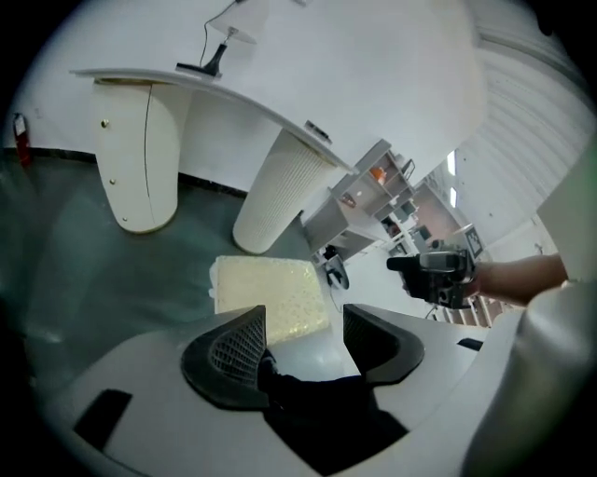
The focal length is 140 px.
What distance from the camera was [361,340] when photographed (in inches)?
2.68

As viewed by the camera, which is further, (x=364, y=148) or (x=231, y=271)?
(x=364, y=148)

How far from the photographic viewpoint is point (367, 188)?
4.331 feet

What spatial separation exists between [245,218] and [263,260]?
363 mm

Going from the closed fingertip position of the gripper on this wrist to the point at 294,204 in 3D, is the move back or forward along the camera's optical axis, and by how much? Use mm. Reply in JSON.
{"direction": "forward", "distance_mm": 511}

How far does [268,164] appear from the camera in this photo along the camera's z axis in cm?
51.9

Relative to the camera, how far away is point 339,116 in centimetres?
72.4

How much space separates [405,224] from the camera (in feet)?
10.621

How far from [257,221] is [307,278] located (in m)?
0.374

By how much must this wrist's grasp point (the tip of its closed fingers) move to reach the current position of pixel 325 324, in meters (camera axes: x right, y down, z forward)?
(0.073, 0.239, 0.320)

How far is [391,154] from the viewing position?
100.7 centimetres

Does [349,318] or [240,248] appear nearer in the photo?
[349,318]

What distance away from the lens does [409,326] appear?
48 millimetres

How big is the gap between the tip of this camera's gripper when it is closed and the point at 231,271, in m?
0.308

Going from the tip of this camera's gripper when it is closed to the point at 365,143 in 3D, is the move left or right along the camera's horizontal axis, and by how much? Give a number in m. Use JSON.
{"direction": "right", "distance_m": 0.488}

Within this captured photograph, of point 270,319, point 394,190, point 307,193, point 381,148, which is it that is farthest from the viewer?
point 394,190

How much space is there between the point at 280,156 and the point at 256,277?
1.388ft

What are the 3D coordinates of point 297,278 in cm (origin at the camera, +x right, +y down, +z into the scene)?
(-1.3, 13.2, 45.9)

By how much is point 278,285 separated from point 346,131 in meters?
1.050

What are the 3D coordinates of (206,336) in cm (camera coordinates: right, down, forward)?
(-4.0, 4.2, 4.6)

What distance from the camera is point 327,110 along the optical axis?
68.2 centimetres

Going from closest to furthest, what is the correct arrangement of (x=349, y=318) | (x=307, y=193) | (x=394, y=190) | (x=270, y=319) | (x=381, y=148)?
1. (x=349, y=318)
2. (x=270, y=319)
3. (x=307, y=193)
4. (x=381, y=148)
5. (x=394, y=190)

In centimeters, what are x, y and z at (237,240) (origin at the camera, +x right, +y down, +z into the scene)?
(-37.6, 1.3, 79.0)

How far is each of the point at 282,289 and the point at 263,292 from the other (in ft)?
0.198

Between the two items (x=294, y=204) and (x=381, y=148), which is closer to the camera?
(x=294, y=204)

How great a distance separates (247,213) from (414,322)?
72.3 centimetres

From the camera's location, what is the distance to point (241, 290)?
0.337m
